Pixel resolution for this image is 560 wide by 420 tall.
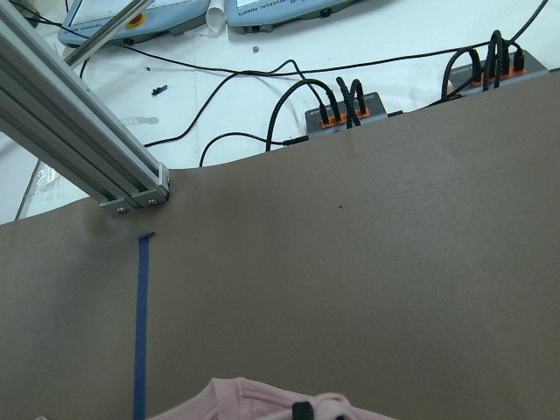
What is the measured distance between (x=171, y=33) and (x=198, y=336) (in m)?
0.56

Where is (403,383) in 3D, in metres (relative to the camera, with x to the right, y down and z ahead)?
(0.083, 0.118, 0.273)

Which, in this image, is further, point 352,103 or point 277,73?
point 277,73

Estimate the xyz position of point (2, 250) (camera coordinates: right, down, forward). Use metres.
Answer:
(-0.292, 0.044, 0.422)

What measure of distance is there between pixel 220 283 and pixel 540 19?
0.51 meters

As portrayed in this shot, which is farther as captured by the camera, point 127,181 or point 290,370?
point 127,181

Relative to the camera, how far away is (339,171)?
363 mm

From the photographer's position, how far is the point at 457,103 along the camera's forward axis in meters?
0.36

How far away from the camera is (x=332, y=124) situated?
48.5 centimetres

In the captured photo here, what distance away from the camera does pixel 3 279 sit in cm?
40.4

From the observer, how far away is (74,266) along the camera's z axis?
38.9 centimetres

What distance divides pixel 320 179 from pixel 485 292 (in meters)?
0.16

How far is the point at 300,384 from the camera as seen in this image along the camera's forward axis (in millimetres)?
290

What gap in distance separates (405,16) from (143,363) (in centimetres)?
55.4

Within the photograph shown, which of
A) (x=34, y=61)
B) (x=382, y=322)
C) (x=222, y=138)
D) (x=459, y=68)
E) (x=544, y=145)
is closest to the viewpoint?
(x=34, y=61)

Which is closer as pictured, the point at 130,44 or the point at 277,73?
the point at 277,73

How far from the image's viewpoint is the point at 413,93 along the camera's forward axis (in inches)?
20.07

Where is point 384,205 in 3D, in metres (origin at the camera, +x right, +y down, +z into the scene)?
(0.086, -0.003, 0.338)

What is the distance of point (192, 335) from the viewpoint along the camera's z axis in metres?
0.33

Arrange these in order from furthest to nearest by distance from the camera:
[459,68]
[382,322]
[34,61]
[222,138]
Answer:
[222,138] > [459,68] > [382,322] > [34,61]

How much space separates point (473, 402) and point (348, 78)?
418mm

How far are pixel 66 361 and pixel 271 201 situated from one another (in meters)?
0.22

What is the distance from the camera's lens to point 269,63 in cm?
60.4
